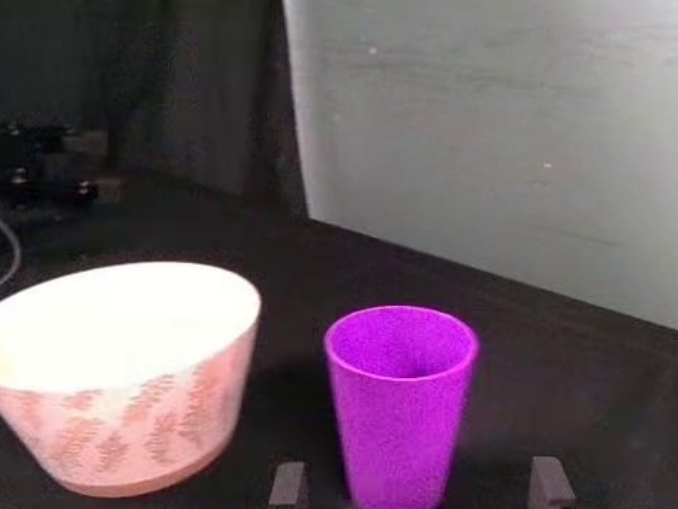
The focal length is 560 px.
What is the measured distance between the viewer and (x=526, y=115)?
2.422 feet

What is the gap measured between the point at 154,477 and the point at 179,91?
2.701ft

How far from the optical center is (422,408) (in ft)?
0.724

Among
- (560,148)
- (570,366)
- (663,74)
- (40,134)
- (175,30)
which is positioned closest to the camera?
(570,366)

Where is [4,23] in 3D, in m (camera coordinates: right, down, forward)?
(-0.450, -0.312, 0.796)

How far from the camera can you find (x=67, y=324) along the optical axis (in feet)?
1.041

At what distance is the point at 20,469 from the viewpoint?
28.8 centimetres

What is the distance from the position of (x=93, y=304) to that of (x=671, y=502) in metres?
0.322

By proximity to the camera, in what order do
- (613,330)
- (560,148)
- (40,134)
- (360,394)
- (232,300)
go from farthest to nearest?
(560,148) → (40,134) → (613,330) → (232,300) → (360,394)

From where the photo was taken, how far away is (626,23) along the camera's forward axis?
62.4 cm

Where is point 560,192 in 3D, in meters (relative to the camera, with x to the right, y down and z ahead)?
(0.298, -0.083, 0.734)

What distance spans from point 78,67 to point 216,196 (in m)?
0.323

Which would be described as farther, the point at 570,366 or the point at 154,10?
the point at 154,10

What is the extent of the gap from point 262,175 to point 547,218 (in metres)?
0.491

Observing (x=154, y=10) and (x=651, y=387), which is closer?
(x=651, y=387)

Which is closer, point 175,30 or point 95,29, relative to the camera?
point 95,29

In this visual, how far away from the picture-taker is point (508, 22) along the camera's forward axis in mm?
724

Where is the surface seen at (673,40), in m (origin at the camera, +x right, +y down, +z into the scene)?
(0.368, -0.237, 0.595)

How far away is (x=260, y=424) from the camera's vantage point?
31.8 cm

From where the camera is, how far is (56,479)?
0.281 metres

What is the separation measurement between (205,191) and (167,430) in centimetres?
57.7

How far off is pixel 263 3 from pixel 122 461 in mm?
833

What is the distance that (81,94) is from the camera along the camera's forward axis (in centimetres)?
88.3
